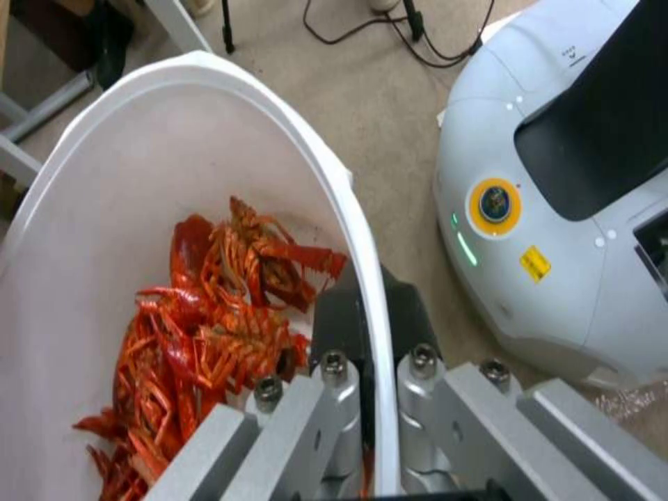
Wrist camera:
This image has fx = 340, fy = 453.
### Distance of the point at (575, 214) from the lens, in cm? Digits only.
53.6

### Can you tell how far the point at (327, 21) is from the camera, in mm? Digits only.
1210

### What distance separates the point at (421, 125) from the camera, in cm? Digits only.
97.0

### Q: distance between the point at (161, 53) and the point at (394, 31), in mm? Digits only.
1035

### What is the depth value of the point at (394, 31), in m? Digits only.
1.105

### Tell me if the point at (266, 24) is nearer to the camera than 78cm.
no

